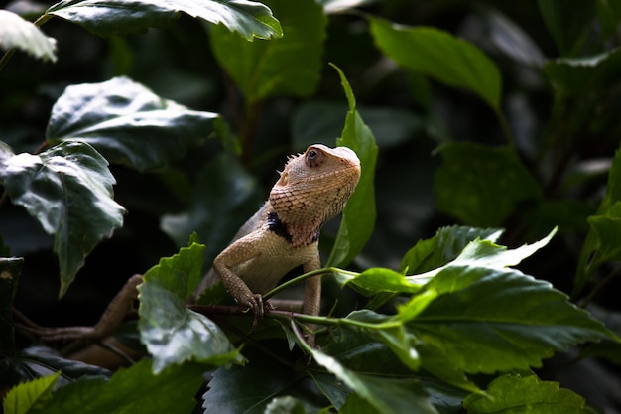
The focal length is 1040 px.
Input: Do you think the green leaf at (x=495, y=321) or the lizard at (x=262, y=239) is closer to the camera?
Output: the green leaf
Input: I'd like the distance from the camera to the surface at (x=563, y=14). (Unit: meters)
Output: 0.384 metres
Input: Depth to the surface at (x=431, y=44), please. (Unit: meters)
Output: 0.369 metres
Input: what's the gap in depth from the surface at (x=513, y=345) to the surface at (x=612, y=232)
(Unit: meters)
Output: 0.046 metres
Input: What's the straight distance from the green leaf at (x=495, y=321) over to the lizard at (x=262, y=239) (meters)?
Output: 0.091 metres
